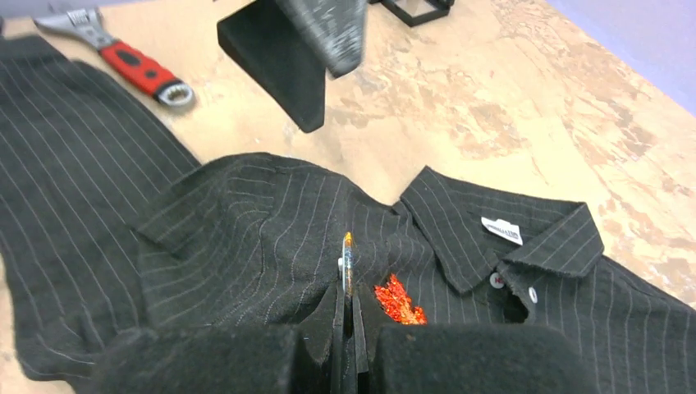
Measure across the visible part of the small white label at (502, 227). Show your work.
Real size ≈ 3.6 cm
Edges: (481, 218), (521, 236)
Size in the image = √((521 - 481)² + (236 - 218)²) = 44 px
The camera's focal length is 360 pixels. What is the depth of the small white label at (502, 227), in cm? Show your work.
Depth = focal length · real size / size in the image = 360 · 3.6 / 44 = 29.5 cm
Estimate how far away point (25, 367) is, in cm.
20.8
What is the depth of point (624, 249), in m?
0.304
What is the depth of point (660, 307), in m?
0.262
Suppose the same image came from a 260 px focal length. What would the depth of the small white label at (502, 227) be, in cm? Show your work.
Depth = focal length · real size / size in the image = 260 · 3.6 / 44 = 21.3 cm
